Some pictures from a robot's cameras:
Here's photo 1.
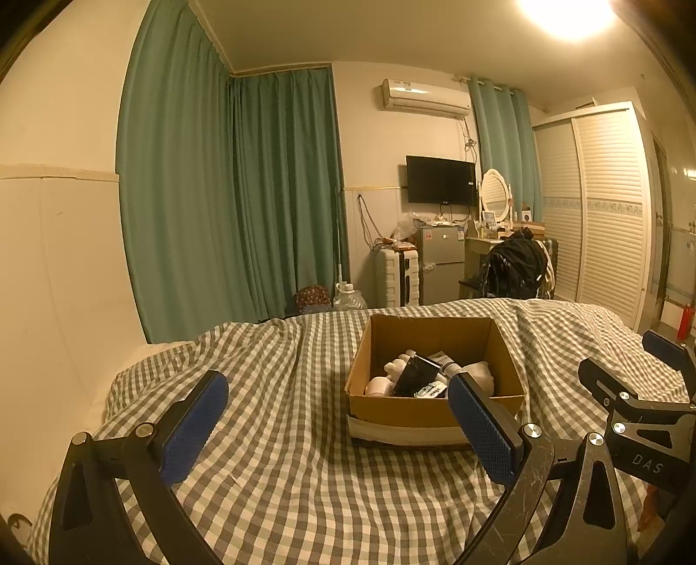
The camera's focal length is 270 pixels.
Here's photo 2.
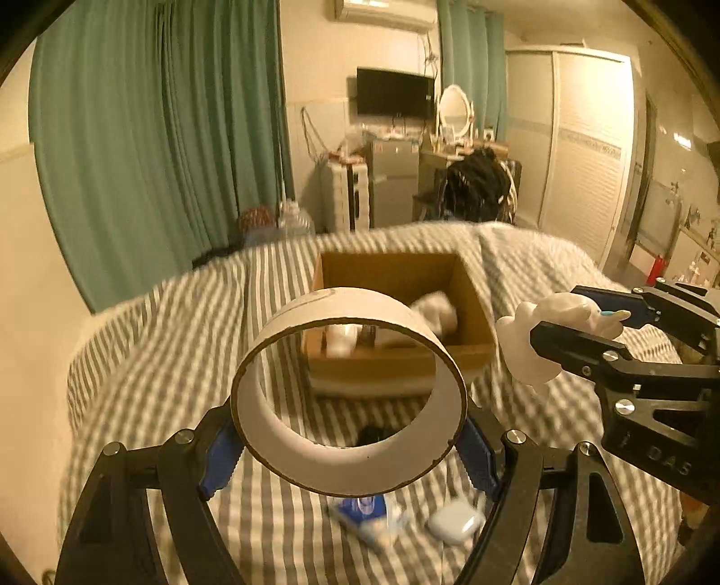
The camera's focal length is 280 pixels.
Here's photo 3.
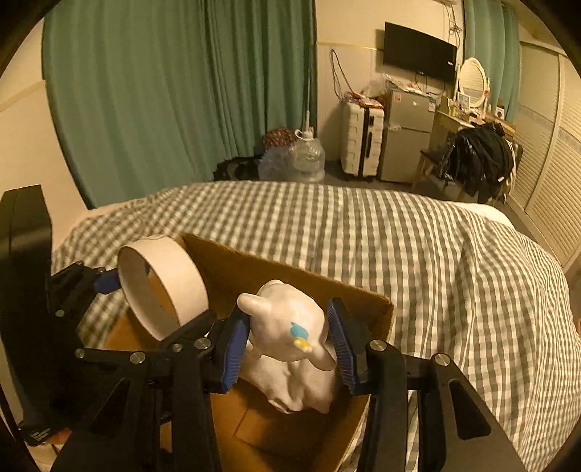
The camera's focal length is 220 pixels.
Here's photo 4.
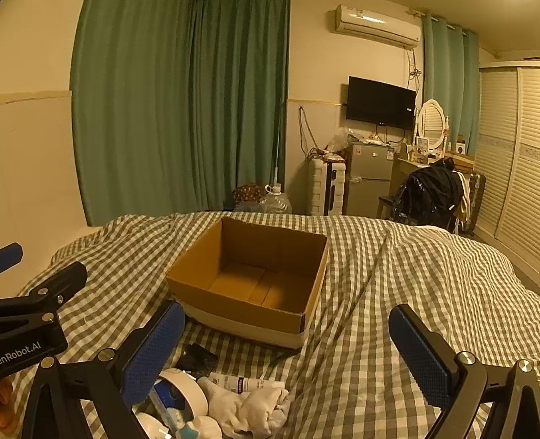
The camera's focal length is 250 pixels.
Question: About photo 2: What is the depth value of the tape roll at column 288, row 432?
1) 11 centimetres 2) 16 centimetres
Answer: 1

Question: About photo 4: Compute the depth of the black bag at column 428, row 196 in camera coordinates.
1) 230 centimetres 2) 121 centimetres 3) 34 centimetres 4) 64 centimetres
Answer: 2

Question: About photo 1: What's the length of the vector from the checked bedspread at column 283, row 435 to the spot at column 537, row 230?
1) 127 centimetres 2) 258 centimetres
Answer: 2

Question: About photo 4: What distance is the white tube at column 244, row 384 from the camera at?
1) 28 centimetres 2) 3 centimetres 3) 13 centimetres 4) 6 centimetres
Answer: 1

